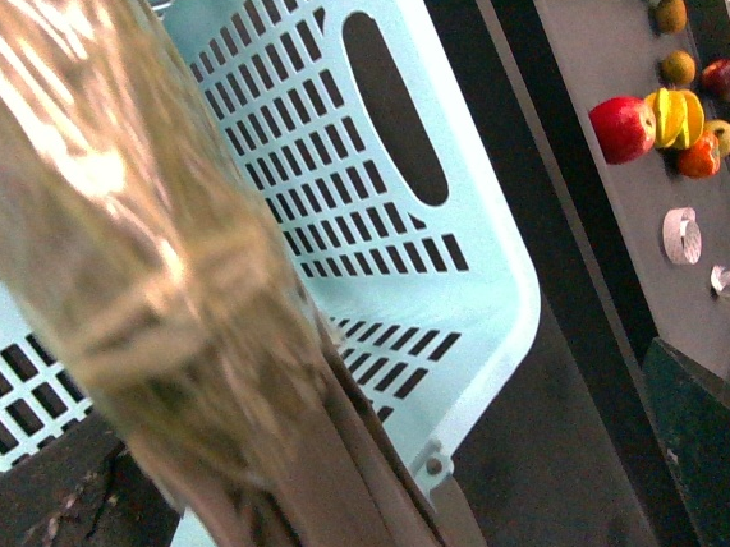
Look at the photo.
Should the TCP slide left or right to align with the basket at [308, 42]? Answer: Left
on the wrist cam picture how far up or down is the basket from where the fingers aim
I need it in cm. Answer: Up 2.8 centimetres
